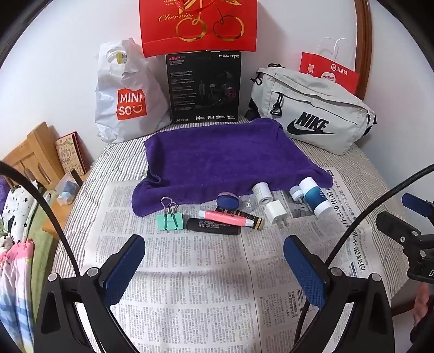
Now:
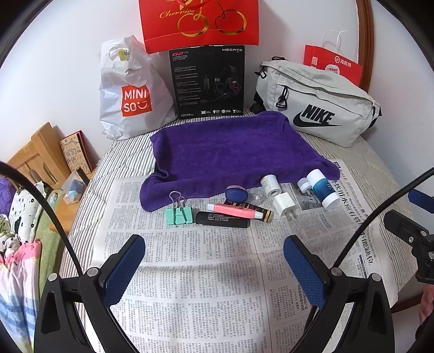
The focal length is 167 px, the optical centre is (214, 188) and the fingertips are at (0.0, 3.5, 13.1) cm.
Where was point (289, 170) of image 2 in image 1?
[281, 178]
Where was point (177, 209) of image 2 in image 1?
[168, 214]
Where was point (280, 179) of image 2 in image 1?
[272, 187]
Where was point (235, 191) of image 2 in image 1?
[226, 198]
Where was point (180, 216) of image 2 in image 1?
[171, 222]
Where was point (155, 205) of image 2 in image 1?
[147, 210]
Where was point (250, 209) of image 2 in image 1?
[241, 216]
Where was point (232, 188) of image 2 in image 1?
[224, 195]
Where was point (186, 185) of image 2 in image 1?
[178, 191]
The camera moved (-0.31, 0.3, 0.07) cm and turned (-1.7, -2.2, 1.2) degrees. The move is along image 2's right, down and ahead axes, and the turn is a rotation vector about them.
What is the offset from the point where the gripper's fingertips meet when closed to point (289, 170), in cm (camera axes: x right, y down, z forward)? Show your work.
Match in image 1: (281, 178)
Lens distortion: small
Corrected for the turn = (281, 178) rotated by (1.7, 2.2, -1.2) degrees = (288, 171)
Parallax in x = 288 − 289 = -1 px, too small to triangulate
Depth by eye ≈ 27.9 cm
Right of the camera ≈ 13.5 cm
Down from the camera ≈ -3.3 cm
From the fingertips = (right, down, depth) − fingertips = (13.5, -3.3, 27.9) − (0.0, 3.5, 13.1) = (13.5, -6.8, 14.8) cm
Between the fingers? no
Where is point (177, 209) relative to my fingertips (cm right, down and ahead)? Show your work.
Match in image 1: (168, 214)
Lens distortion: small
Corrected for the turn = (168, 214) rotated by (1.7, 2.2, -1.2) degrees = (176, 210)
Parallax in x = 176 − 177 = -1 px, too small to triangulate
Depth by eye ≈ 25.3 cm
Right of the camera ≈ -5.8 cm
Down from the camera ≈ 3.2 cm
From the fingertips = (right, down, depth) − fingertips = (-5.8, 3.2, 25.3) − (0.0, 3.5, 13.1) = (-5.8, -0.3, 12.2) cm
Between the fingers? no
